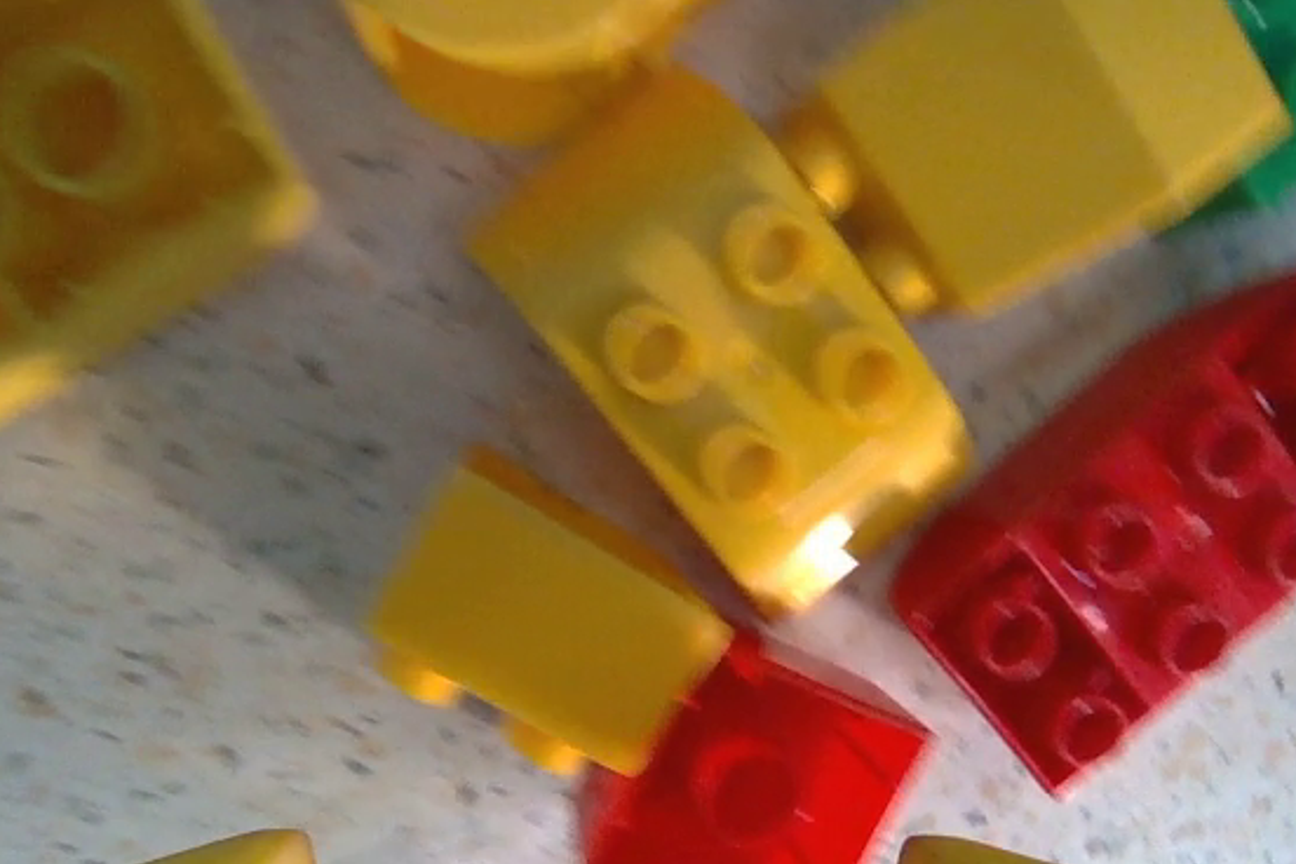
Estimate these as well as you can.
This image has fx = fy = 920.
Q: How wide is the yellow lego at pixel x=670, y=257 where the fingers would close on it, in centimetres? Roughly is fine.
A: 3 cm
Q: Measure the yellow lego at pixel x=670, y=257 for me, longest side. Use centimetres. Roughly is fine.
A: 6 cm
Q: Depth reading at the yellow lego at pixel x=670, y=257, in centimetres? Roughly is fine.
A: 10 cm
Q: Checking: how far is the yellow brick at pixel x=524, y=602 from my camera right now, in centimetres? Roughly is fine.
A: 9 cm
